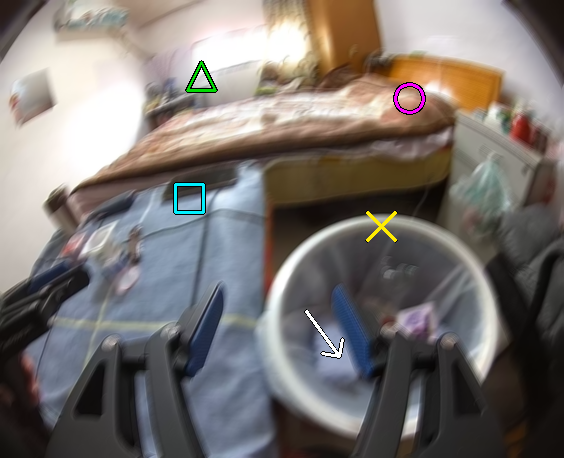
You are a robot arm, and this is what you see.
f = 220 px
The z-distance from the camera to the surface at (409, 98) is 73 cm.
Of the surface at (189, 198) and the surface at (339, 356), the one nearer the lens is the surface at (339, 356).
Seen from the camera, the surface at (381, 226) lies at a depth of 25 cm.
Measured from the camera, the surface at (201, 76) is 211 cm away.
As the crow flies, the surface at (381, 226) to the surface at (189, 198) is 32 cm.
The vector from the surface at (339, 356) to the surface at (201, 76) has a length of 303 cm.
